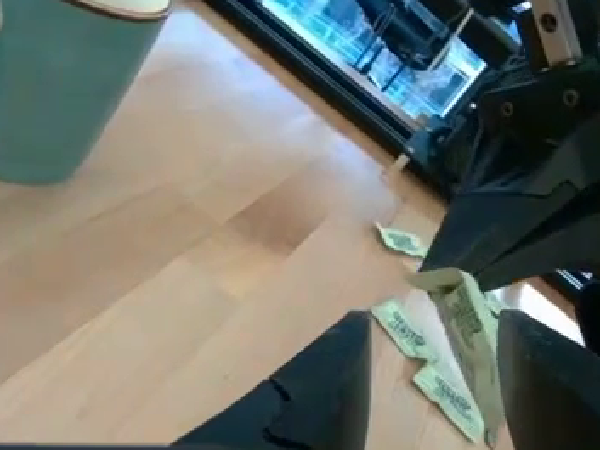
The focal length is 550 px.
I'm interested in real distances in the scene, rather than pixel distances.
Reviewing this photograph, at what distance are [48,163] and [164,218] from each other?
0.074 meters

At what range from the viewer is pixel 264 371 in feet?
1.027

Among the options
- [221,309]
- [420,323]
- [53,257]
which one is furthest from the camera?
[420,323]

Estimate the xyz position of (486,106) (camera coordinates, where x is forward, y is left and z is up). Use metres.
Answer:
(0.191, -0.067, 0.043)

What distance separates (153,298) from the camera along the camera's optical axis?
0.309 m

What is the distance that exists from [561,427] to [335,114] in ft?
1.962

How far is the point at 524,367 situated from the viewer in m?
0.082

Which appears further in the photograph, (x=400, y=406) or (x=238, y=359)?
(x=400, y=406)

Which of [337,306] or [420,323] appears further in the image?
[420,323]

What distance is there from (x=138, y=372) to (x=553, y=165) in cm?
21.0

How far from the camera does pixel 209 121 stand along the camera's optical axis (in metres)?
0.479

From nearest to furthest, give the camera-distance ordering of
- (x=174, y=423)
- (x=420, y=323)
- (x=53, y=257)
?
1. (x=174, y=423)
2. (x=53, y=257)
3. (x=420, y=323)

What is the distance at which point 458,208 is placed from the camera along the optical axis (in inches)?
6.71

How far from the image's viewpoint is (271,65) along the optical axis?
64.3 centimetres

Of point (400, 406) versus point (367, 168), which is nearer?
point (400, 406)

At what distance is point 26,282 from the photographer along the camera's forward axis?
0.907 feet

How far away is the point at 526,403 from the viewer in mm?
82

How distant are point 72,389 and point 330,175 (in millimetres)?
328

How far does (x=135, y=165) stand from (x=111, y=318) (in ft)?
0.430

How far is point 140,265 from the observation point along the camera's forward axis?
1.055 feet

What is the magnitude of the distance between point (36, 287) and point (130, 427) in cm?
8.2

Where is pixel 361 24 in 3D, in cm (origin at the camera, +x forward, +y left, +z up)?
(308.5, -34.8, 112.5)

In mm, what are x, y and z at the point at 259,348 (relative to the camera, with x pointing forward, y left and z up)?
(323, 23, -72)
